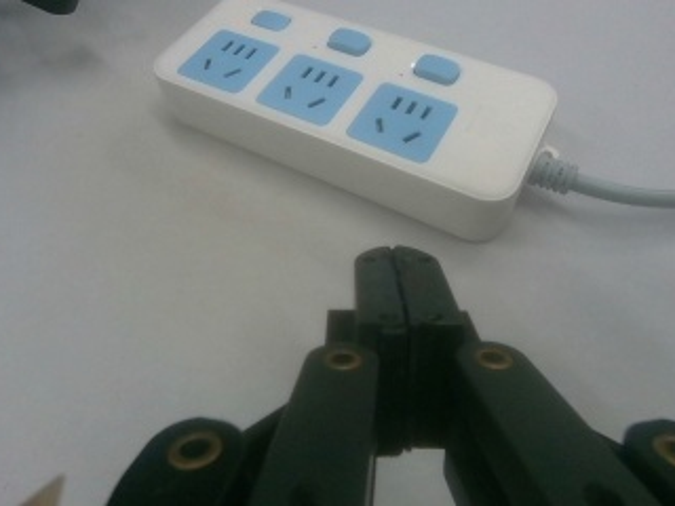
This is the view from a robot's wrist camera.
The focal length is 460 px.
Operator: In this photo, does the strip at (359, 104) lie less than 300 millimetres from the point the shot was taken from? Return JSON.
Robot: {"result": true}
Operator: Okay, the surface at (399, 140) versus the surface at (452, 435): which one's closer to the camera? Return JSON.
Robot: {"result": "surface at (452, 435)"}
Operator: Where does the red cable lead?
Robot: The cable is grey, not red; it runs off the right edge.
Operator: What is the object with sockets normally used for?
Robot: Powering several electrical devices
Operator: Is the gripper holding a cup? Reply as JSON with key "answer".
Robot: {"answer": "no"}
